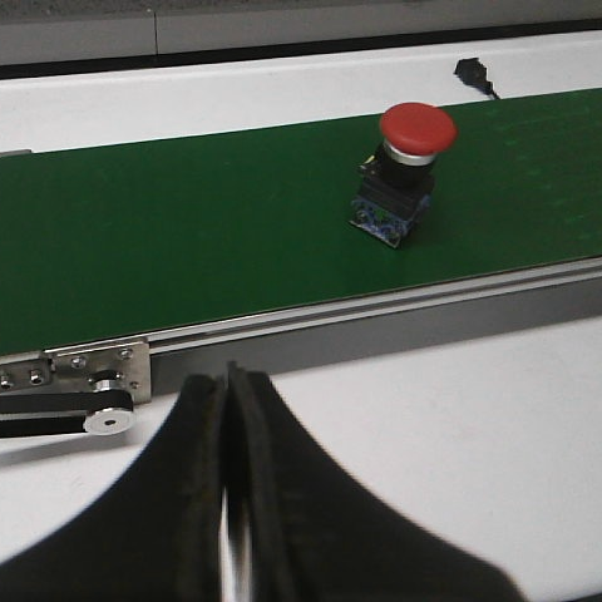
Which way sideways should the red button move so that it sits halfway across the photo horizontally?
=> left
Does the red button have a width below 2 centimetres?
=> no
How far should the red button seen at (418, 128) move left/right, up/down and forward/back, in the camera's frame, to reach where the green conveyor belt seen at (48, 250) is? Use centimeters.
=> left: 19.7 centimetres; down: 5.9 centimetres; forward: 4.4 centimetres
